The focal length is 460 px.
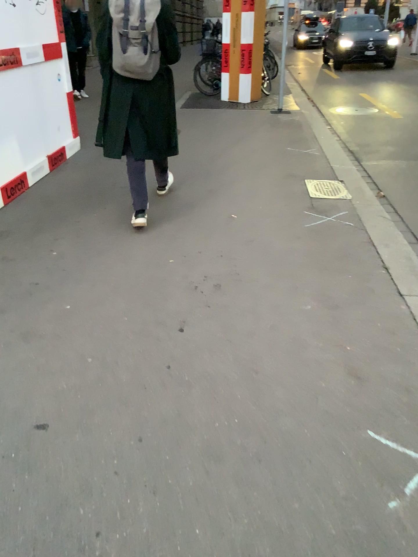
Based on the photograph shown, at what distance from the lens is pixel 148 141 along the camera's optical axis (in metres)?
3.32

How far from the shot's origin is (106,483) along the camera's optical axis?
1.53 metres

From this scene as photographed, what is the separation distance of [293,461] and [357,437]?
0.27m

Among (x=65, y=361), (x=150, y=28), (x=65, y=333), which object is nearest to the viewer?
(x=65, y=361)

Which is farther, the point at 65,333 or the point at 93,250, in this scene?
the point at 93,250

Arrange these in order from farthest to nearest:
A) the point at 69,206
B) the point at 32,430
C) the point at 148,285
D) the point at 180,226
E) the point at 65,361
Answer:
the point at 69,206, the point at 180,226, the point at 148,285, the point at 65,361, the point at 32,430

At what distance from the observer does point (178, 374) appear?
202 centimetres

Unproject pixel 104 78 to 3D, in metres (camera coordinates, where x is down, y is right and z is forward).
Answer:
(-1.34, -0.71, 3.18)

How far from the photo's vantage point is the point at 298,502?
4.84ft

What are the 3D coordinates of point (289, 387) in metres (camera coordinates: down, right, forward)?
(0.48, 0.34, 1.95)

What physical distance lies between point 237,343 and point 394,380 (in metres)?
0.71

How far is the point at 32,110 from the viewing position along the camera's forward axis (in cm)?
427

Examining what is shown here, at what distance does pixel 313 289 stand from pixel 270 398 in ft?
3.18

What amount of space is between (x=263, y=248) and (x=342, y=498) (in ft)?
6.25

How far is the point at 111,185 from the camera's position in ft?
14.4

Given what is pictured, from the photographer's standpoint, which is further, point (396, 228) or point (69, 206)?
point (69, 206)

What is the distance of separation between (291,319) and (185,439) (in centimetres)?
95

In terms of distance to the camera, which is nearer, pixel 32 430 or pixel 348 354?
pixel 32 430

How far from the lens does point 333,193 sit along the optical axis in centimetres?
420

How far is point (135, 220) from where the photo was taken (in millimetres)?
3322

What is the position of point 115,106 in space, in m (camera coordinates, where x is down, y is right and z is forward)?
(-1.14, -0.64, 3.17)

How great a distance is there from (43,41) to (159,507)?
4.51 meters

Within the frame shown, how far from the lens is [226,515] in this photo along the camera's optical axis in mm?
1431
